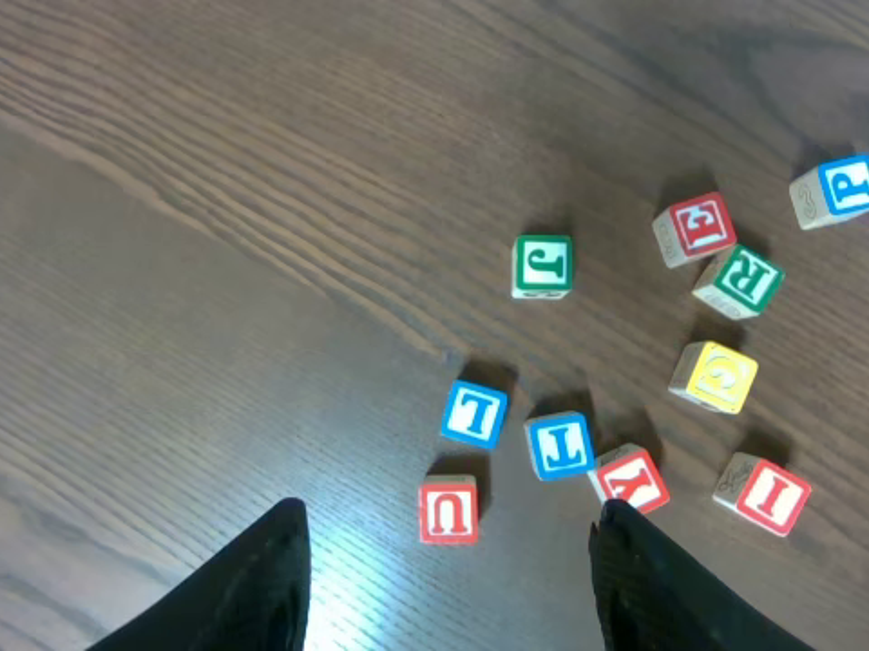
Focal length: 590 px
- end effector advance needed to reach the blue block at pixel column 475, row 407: 7 inches.
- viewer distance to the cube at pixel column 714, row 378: 12 inches.
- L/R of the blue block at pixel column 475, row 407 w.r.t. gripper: Right.
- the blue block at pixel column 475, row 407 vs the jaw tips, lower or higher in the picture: Higher.
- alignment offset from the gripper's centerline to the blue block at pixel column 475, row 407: Right 1 inch, down 4 inches.
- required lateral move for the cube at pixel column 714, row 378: Right.
